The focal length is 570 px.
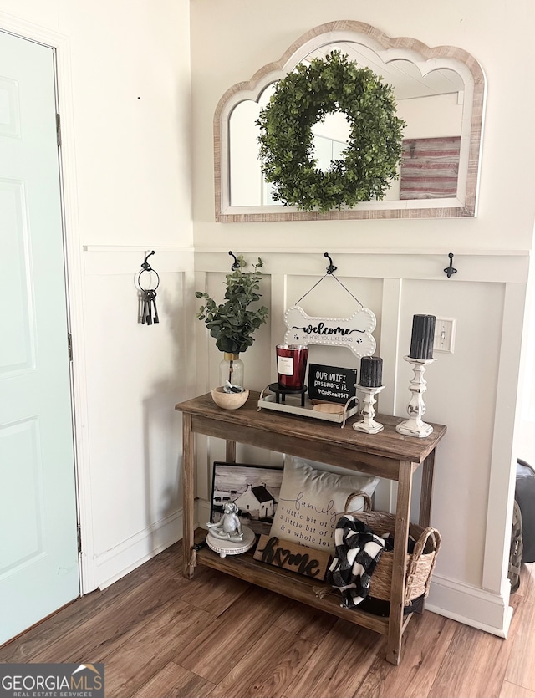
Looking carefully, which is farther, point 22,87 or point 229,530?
point 229,530

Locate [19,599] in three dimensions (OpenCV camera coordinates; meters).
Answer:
(-0.89, 0.90, 2.03)

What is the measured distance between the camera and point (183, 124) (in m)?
2.48

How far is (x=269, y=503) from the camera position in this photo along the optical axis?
2453 millimetres

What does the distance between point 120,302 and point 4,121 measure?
2.49 ft

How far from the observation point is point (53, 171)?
6.45ft

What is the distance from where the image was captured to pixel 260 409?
2211mm

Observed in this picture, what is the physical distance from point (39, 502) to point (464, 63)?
211 cm

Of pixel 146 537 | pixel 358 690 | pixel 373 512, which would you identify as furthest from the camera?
pixel 146 537

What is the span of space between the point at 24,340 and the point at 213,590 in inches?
49.2

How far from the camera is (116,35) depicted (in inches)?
84.0

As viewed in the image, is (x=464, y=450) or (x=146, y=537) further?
(x=146, y=537)

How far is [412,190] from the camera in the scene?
203 centimetres

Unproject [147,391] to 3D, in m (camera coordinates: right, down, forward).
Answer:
(-0.52, 0.19, 2.47)

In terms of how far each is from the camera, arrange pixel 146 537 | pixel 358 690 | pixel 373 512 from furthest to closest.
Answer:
pixel 146 537
pixel 373 512
pixel 358 690

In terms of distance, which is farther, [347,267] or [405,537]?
[347,267]

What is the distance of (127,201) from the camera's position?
227 centimetres

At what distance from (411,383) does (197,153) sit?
4.57 feet

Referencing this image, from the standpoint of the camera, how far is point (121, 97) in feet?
7.16

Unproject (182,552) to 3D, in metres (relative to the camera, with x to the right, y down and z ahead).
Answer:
(-0.38, 0.90, 2.51)

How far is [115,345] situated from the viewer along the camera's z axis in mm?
2291

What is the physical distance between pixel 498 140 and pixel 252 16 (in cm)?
112

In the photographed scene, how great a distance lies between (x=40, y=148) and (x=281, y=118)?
2.83 ft
